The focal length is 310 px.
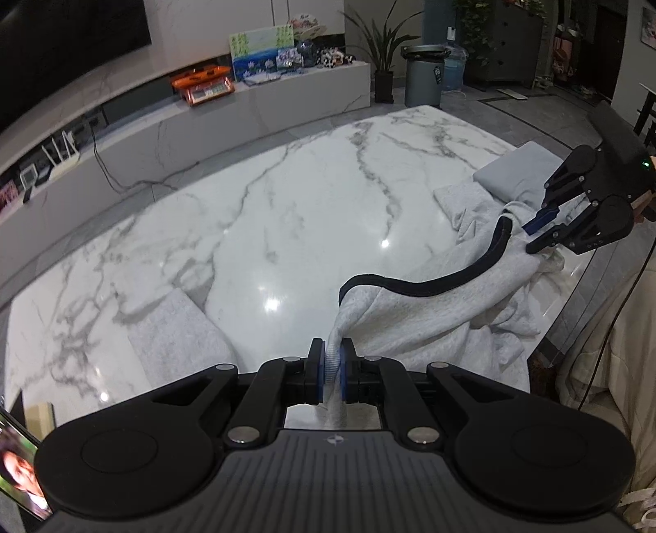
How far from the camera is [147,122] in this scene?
1067mm

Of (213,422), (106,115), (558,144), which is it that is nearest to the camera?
(213,422)

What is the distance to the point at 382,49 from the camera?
1486 mm

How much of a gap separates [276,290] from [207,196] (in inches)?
9.49

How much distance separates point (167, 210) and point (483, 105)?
2.20 m

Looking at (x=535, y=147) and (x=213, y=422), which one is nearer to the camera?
(x=213, y=422)

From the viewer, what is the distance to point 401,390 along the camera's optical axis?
0.261 ft

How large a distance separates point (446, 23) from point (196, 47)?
5.793 ft

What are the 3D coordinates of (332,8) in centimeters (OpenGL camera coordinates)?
(-1.5, 146.2, -123.9)

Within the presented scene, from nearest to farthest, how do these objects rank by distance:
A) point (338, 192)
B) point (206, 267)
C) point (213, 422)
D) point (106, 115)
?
point (213, 422) < point (206, 267) < point (338, 192) < point (106, 115)

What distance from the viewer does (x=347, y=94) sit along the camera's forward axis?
4.925 ft

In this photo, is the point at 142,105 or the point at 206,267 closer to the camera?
the point at 206,267

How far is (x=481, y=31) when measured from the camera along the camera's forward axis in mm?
1602

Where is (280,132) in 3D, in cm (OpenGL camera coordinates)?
(-28.6, 73.6, -148.6)

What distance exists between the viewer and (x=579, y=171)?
0.20 meters

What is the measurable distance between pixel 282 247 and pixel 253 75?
4.541ft

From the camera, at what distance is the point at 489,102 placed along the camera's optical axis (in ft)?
6.06

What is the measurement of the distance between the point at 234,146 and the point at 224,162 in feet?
0.35

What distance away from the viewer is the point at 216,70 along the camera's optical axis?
44.90 inches

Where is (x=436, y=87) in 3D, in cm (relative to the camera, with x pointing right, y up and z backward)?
(59.1, 107.9, -149.1)

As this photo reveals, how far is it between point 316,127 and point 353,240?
1.34 metres

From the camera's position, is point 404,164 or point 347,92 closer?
point 404,164

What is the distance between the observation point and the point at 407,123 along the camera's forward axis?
0.62 m
